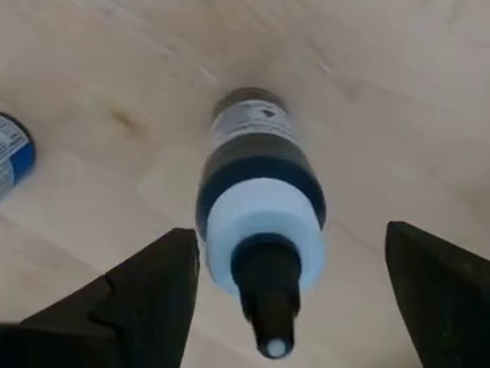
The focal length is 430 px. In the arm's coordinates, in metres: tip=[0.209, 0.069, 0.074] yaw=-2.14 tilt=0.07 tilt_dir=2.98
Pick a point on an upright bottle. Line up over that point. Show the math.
Upright bottle: pixel (258, 210)
Spot straight below the gripper: (293, 238)
Gap right in the image ≈ -0.010 m
Gap up in the image ≈ 0.016 m
Image right, in the arm's axes = (cos(yaw), sin(yaw)) = (cos(-2.14), sin(-2.14)) = (-0.539, -0.842)
Image up, in the arm's axes = (-sin(yaw), cos(yaw)) = (0.842, -0.539)
Move = gap right * image right + gap up * image up = -0.010 * (-0.539, -0.842) + 0.016 * (0.842, -0.539) = (0.019, 0.000) m
Goal = tip + move = (0.209, 0.069) + (0.019, 0.000) = (0.228, 0.069) m
Length of the move = sqrt(0.019^2 + 0.000^2) = 0.019 m
Lined up already (within 0.02 m)? 0.019 < 0.02, so yes
